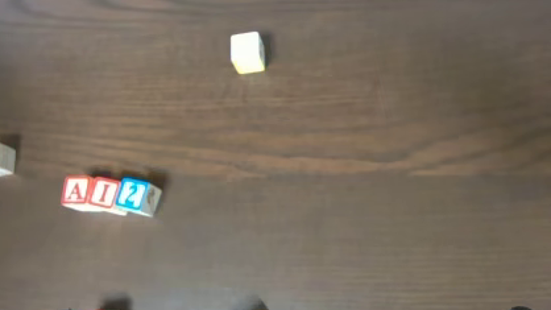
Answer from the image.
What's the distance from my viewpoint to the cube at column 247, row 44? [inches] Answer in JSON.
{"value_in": 17.6}
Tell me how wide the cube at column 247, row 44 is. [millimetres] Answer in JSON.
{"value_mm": 36}
